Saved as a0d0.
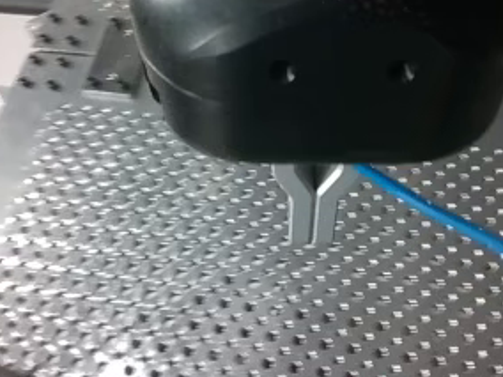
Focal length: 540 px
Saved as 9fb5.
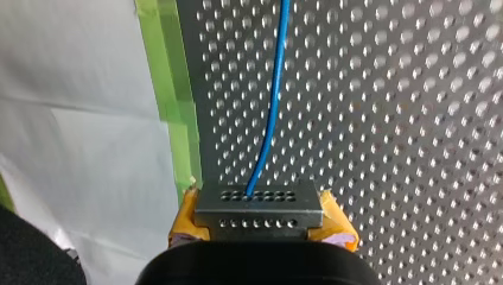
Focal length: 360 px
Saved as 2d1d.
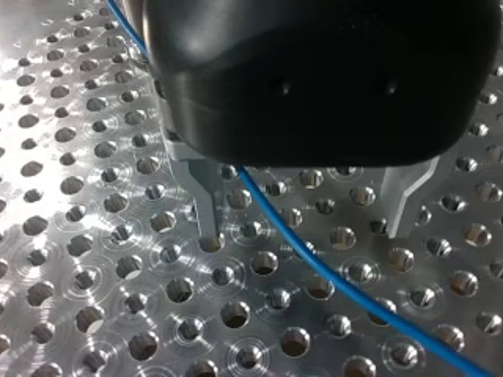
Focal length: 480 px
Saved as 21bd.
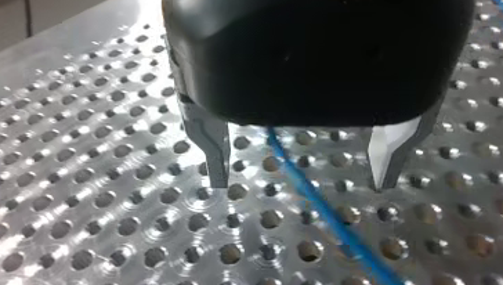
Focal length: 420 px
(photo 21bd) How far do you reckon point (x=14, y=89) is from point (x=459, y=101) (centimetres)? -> About 24.2 cm, straight-line.
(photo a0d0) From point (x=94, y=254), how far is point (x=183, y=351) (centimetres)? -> Somewhere around 11.3 cm.
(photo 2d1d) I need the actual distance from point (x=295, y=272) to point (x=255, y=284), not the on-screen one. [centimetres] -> Around 1.4 cm, point to point.
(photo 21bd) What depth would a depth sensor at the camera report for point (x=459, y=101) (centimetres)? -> The camera is 18.6 cm from point (x=459, y=101).
